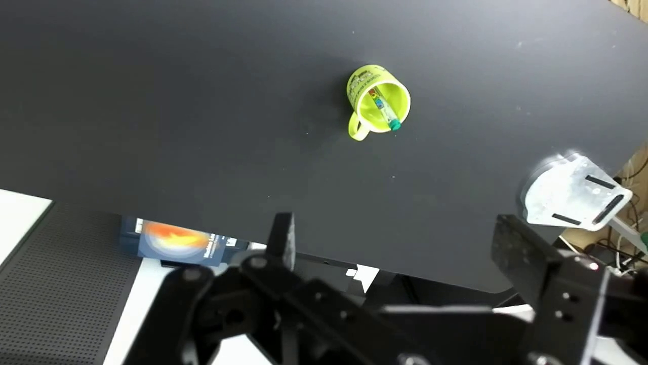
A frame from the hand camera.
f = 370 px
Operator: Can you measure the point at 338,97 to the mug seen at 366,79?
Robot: 3.4 inches
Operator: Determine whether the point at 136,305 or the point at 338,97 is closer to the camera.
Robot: the point at 338,97
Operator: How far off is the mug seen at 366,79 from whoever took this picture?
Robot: 23.4 inches
